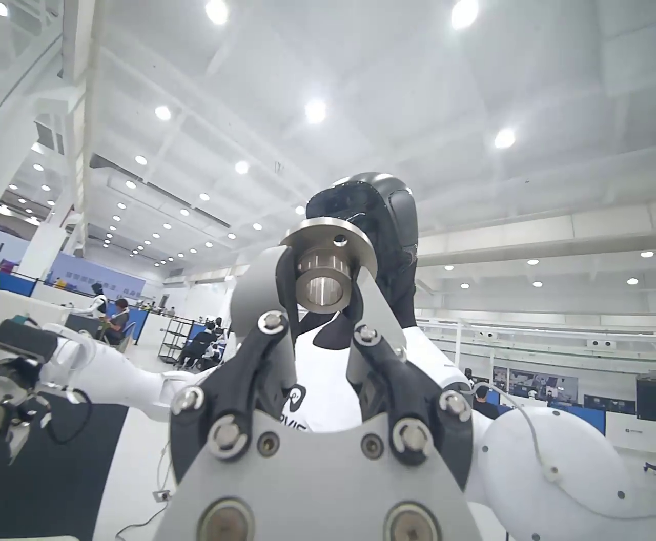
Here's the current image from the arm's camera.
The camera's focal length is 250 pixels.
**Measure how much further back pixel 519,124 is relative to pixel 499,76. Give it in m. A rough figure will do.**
That's about 0.5m.

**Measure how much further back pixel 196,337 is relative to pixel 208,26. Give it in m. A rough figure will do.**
That's about 1.5m.

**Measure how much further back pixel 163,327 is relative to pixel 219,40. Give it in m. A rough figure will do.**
That's about 2.2m.

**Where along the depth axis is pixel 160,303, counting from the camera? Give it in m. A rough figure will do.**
Roughly 7.1m.

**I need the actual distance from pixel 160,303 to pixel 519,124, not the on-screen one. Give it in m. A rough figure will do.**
About 9.4m, straight-line.

